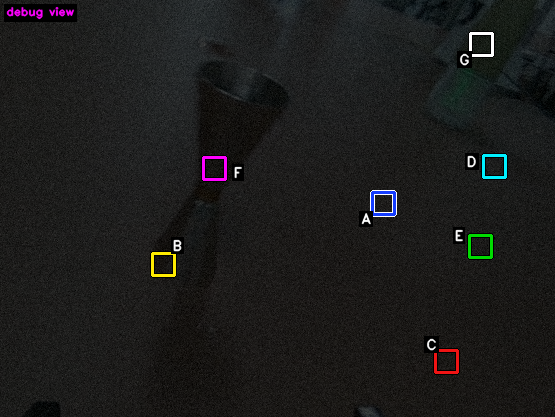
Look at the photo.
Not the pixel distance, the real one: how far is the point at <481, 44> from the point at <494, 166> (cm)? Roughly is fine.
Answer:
18 centimetres.
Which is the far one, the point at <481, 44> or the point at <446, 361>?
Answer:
The point at <481, 44>.
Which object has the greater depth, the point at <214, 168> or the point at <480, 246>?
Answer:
The point at <480, 246>.
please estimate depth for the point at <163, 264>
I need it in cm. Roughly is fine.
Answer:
29 centimetres.
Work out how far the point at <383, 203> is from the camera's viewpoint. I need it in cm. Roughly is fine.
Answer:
48 centimetres.
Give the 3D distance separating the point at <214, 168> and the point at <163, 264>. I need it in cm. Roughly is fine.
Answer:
7 centimetres.
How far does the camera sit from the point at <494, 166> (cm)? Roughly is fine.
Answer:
70 centimetres.
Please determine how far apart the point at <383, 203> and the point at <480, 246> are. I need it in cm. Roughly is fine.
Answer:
10 centimetres.
